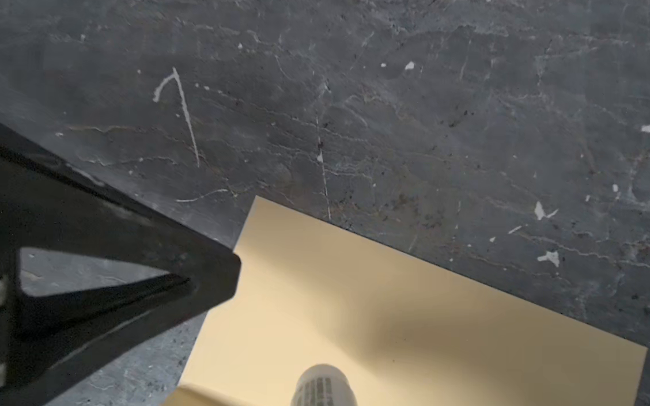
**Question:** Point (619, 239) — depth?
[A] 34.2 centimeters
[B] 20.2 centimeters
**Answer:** [B] 20.2 centimeters

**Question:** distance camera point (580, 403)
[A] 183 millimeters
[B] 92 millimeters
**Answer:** [A] 183 millimeters

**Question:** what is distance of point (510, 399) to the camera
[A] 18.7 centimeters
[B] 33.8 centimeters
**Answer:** [A] 18.7 centimeters

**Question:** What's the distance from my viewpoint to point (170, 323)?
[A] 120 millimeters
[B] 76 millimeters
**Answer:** [A] 120 millimeters

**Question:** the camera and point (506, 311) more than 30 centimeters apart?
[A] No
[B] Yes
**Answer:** [A] No

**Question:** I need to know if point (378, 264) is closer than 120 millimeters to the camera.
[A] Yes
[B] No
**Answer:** [B] No

